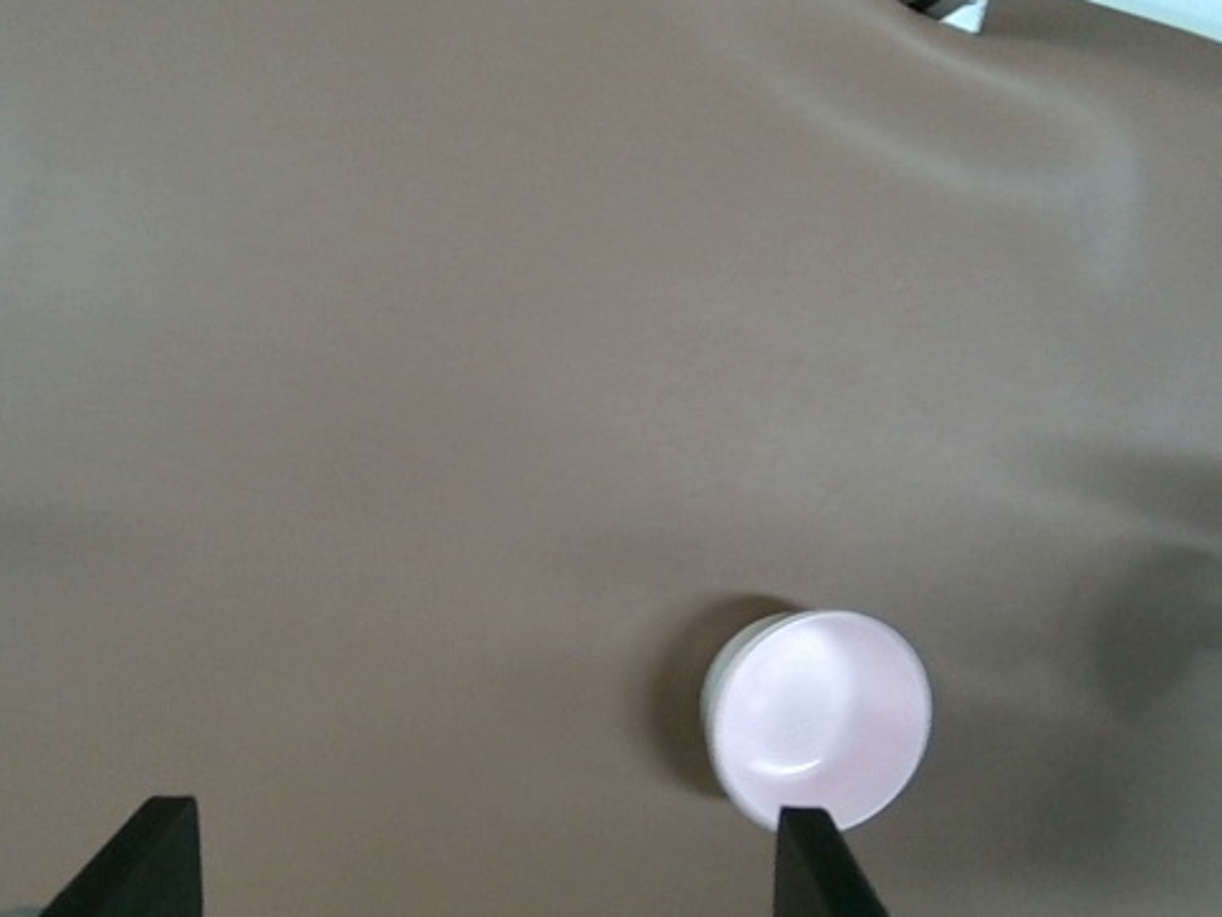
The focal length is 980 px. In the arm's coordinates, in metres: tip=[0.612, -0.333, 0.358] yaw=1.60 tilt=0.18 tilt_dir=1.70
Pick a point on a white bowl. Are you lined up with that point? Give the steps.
White bowl: at (814, 701)
Spot straight below the gripper: (409, 565)
Offset right in the picture: about 0.222 m
Offset up in the picture: about -0.086 m
Picture right, in the arm's axes = (cos(yaw), sin(yaw)) = (cos(1.60), sin(1.60)) = (-0.029, 1.000)
Picture up, in the arm's axes = (-sin(yaw), cos(yaw)) = (-1.000, -0.029)
Move = offset right * picture right + offset up * picture up = 0.222 * (-0.029, 1.000) + (-0.086) * (-1.000, -0.029) = (0.080, 0.224) m
New position = tip + move = (0.612, -0.333) + (0.080, 0.224) = (0.692, -0.109) m
Length of the move = sqrt(0.080^2 + 0.224^2) = 0.238 m
Lined up (within 0.02 m)? 0.238 >= 0.02, so no
